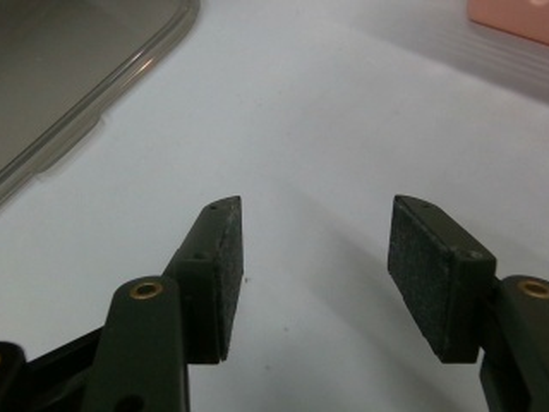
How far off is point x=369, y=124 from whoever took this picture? about 6.1 in
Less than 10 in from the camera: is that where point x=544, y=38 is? yes
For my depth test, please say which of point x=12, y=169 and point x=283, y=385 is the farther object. point x=12, y=169
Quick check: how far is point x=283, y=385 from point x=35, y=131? about 7.1 in
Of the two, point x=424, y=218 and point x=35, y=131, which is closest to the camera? point x=424, y=218
